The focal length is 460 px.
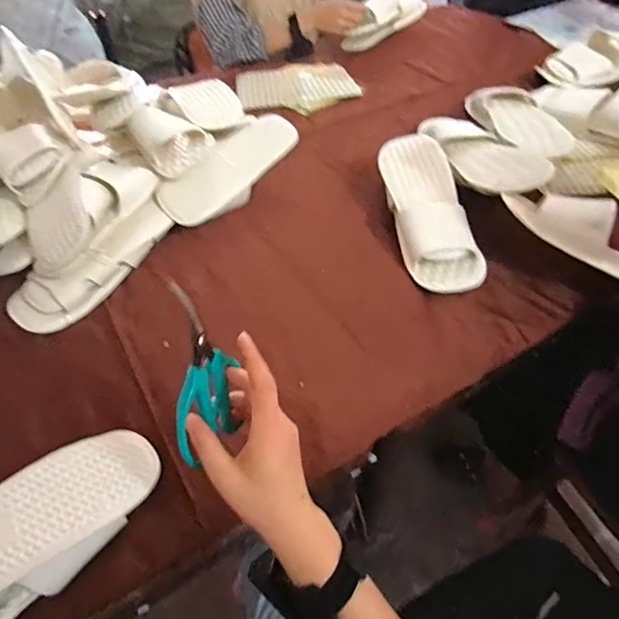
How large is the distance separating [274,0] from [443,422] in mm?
1198

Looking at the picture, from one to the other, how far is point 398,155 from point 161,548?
2.222ft

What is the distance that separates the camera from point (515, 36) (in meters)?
1.243

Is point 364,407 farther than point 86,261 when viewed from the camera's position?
No

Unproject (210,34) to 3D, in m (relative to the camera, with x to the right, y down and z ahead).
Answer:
(-0.250, -0.694, 1.152)

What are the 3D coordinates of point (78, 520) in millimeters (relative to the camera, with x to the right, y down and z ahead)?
(-210, 191, 412)

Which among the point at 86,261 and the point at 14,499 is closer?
the point at 14,499

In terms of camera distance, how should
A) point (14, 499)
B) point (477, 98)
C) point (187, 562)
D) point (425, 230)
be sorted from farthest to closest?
point (477, 98) > point (425, 230) > point (187, 562) > point (14, 499)

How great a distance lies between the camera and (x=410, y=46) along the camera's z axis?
1182 mm

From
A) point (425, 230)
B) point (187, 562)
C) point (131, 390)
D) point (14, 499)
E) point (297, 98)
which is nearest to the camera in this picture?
point (14, 499)

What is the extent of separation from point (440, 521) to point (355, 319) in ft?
2.600

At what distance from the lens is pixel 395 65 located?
3.703ft

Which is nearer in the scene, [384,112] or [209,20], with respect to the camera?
[384,112]

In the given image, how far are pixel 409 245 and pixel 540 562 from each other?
53.7cm

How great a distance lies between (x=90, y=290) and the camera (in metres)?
0.649

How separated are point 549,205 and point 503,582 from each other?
0.585 meters

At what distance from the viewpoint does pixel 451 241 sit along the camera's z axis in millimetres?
688

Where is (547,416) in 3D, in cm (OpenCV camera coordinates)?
(53.6, 24.1, 107.9)

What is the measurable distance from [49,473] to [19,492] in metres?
0.029

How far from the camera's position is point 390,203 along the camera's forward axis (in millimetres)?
756

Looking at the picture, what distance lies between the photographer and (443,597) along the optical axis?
0.771m

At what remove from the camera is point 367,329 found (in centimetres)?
62.6

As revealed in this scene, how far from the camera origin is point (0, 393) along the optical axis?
57.1 cm
